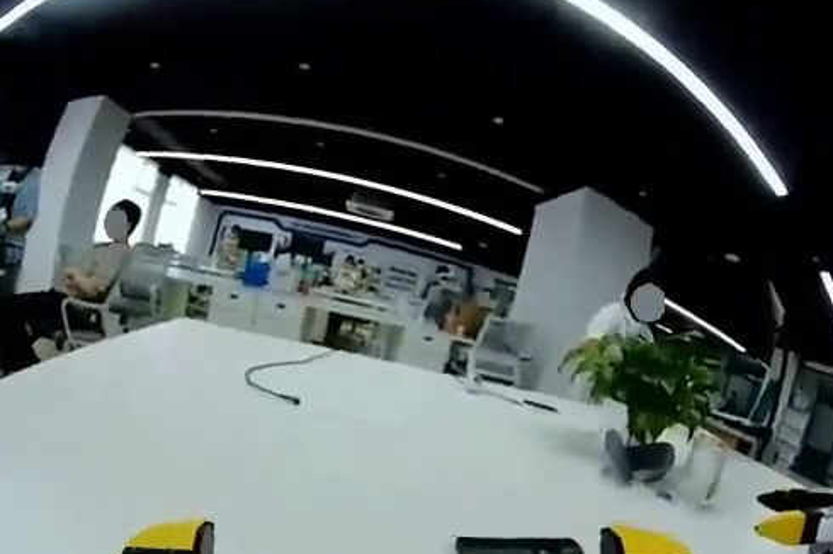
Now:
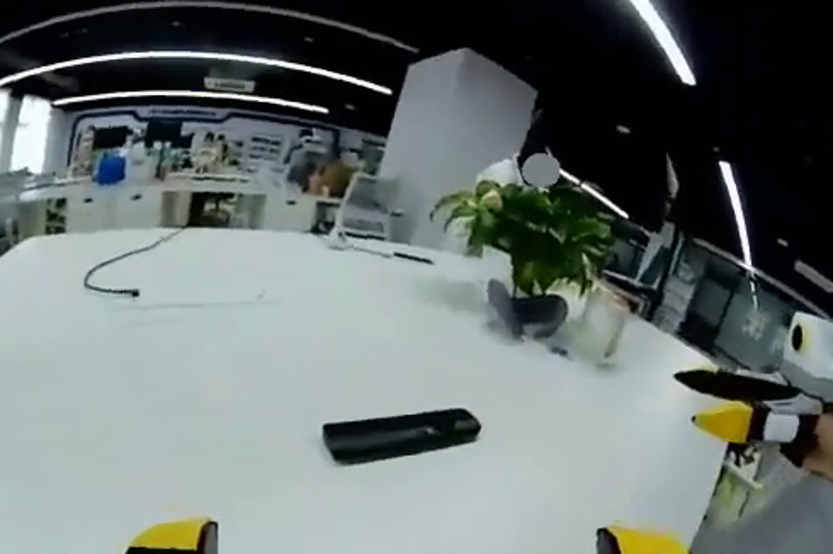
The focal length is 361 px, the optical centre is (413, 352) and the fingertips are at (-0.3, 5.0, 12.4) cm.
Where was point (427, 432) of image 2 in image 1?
[540, 553]
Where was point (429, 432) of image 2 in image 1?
out of view
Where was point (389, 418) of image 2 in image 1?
[510, 539]
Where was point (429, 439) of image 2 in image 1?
out of view
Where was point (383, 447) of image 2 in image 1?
out of view
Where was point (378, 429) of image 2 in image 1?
[500, 545]
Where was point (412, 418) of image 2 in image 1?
[528, 541]
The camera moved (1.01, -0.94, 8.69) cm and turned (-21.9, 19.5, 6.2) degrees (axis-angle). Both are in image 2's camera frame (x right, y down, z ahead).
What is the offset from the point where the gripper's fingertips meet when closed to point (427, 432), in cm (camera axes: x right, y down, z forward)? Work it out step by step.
Same point in image 1: (540, 553)
Lens distortion: too large to triangulate
Depth ~ 31.5 cm
Right of the camera = (x - centre x) * depth / focal length = (427 - 413) * 31.5 / 361 = 1.2 cm
Down from the camera = (y - centre y) * depth / focal length = (432 - 352) * 31.5 / 361 = 7.0 cm
Offset = (right, down, depth) - fingertips = (1.2, 7.0, 31.5) - (-0.3, 5.0, 12.4) = (1.5, 2.0, 19.1) cm
Between the fingers? no
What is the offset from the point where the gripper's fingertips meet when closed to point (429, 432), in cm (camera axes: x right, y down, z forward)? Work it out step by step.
Same point in image 1: out of view, so can't triangulate
Depth ~ 31.6 cm
Right of the camera ~ 1.4 cm
Down from the camera ~ 7.2 cm
Offset = (right, down, depth) - fingertips = (1.4, 7.2, 31.6) - (-0.3, 5.0, 12.4) = (1.7, 2.2, 19.2) cm
Between the fingers? no
